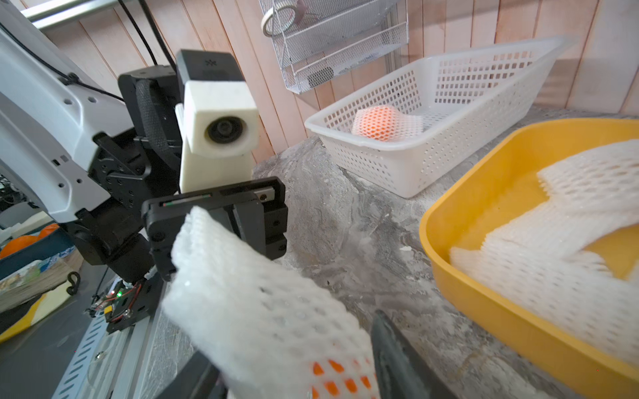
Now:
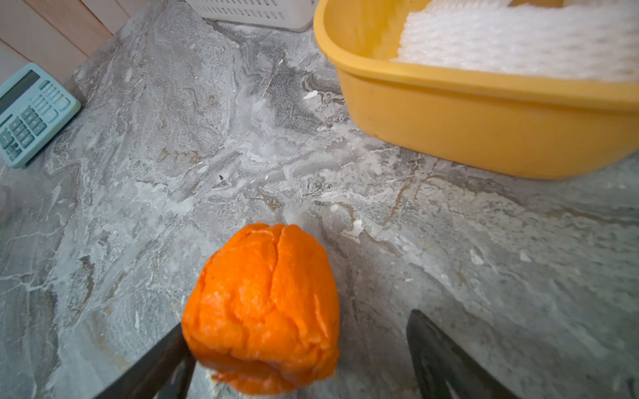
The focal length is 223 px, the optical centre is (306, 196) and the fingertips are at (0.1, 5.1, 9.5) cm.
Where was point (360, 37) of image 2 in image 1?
[450, 229]
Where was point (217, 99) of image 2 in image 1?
[336, 225]
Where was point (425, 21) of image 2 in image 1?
[500, 245]
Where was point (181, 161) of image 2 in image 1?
[303, 258]
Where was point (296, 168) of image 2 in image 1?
[384, 300]
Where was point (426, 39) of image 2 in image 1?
[499, 257]
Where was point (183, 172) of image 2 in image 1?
[302, 267]
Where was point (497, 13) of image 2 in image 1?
[554, 262]
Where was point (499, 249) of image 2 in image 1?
out of view
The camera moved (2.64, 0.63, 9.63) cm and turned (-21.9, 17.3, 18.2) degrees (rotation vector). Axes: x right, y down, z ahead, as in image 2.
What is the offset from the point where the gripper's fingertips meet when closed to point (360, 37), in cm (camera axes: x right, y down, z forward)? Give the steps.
Same point in image 1: (450, 229)
Lens distortion: small, but non-square pixels can throw off triangulation
Depth by eye ≈ 15.7 cm
Right of the camera ≈ 3.8 cm
Down from the camera ≈ -10.5 cm
Offset = (right, down, depth) − fingertips = (3.8, -10.5, 15.7) − (0.1, 5.1, 9.5) = (3.7, -15.6, 6.2) cm
Between the fingers? no
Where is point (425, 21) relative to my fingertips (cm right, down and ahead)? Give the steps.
Same point in image 1: (500, 245)
Lens distortion: small, but non-square pixels can throw off triangulation
Depth by eye ≈ 12.1 cm
Right of the camera ≈ 6.5 cm
Down from the camera ≈ -8.9 cm
Offset = (right, down, depth) − fingertips = (6.5, -8.9, 12.1) − (0.1, 5.1, 9.5) = (6.4, -14.0, 2.6) cm
Between the fingers? no
